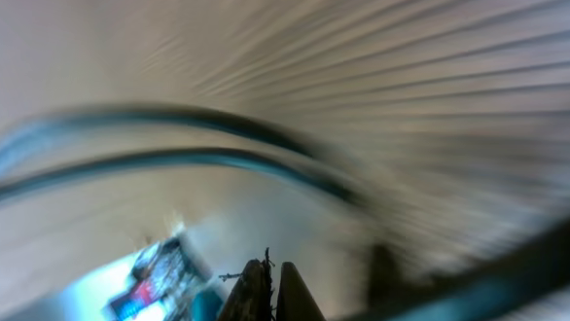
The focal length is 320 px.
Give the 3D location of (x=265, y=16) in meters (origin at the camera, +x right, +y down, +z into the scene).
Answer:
(-0.012, -0.083, 0.181)

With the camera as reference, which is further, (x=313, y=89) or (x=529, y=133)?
(x=313, y=89)

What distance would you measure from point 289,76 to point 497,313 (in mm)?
151

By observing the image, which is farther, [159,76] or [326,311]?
[159,76]

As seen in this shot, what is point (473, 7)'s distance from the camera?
0.321 feet

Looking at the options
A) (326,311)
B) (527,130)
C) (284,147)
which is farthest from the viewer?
(326,311)

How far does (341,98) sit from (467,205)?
7.3 cm

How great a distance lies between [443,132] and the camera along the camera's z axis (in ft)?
0.398

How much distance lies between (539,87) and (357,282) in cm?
15.7

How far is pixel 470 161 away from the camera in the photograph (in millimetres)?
117

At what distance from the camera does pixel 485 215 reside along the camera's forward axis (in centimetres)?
12.0

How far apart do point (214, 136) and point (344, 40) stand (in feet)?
0.660

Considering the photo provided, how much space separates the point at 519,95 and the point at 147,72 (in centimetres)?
45.2

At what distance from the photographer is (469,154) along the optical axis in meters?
0.116

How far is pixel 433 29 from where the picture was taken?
4.32 inches

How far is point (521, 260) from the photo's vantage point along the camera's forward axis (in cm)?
11.5

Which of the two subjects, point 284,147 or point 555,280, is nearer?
point 555,280

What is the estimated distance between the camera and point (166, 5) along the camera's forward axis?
295mm

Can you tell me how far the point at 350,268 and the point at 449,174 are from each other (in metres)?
0.108

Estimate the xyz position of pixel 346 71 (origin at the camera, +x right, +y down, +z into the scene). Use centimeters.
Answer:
(2.9, -4.2, 14.8)

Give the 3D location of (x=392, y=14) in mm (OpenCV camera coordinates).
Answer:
(41, -55, 120)

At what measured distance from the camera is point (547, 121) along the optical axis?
94mm

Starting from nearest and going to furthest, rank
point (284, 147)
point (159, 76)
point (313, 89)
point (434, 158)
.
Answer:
1. point (434, 158)
2. point (313, 89)
3. point (284, 147)
4. point (159, 76)
